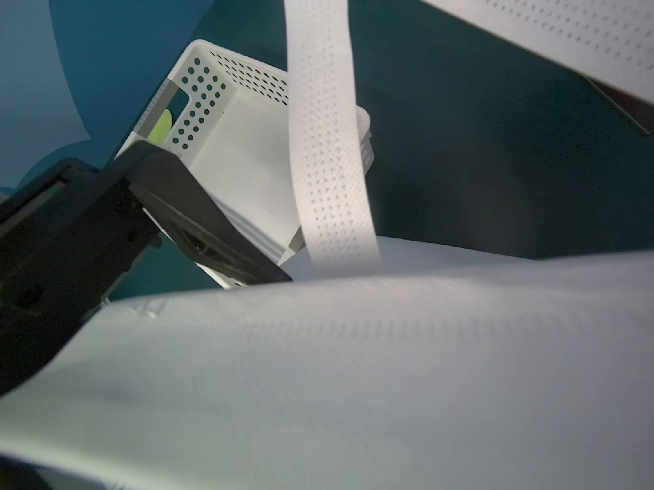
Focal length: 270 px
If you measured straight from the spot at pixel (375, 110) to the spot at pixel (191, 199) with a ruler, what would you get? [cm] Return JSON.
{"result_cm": 29.7}

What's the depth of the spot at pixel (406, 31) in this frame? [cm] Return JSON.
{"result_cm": 35.7}

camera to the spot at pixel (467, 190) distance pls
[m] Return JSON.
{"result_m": 0.290}

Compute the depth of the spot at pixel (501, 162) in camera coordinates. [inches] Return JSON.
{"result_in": 11.1}

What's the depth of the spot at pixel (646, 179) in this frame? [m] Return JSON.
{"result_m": 0.233}

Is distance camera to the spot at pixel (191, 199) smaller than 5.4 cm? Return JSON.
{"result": false}

